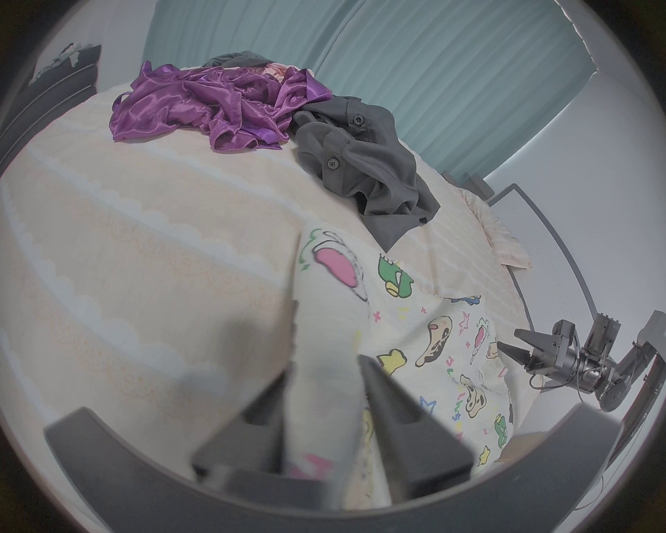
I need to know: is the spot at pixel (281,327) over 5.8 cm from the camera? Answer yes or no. Yes
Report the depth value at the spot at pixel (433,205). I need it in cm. Roughly 28.2 cm
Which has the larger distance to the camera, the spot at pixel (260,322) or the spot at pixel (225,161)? The spot at pixel (225,161)
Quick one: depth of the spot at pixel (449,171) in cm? Roughly 140.3 cm
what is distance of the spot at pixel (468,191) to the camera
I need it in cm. Roughly 107.7 cm
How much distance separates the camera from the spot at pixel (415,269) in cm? Roughly 23.3 cm
